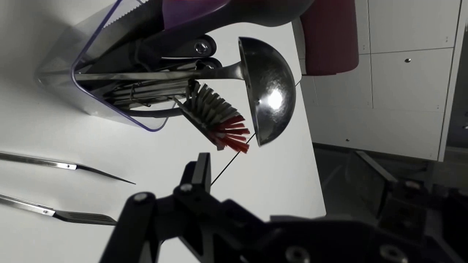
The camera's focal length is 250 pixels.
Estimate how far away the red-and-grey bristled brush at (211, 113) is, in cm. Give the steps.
Physical size ~ 8.5 cm
Edge pixels: (187, 89), (247, 149)
Size in pixels = sqrt((247 - 187)**2 + (149 - 89)**2) = 85 px
Distance from the camera = focal length * physical size / size in pixels = 250 * 8.5 / 85 = 25.0 cm
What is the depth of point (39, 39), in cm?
31.6
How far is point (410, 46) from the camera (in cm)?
131.0
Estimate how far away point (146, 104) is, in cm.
30.8
